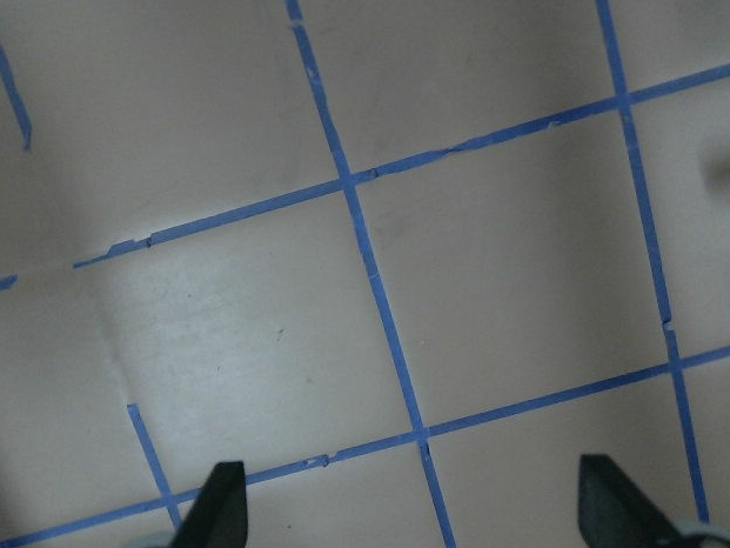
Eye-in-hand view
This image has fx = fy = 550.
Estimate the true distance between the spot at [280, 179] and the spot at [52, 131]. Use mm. roughly 193 mm
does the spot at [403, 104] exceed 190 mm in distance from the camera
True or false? true
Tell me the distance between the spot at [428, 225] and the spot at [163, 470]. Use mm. roughly 335 mm
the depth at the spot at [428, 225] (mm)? roughly 467 mm
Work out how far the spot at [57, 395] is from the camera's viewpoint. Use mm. roughly 500 mm
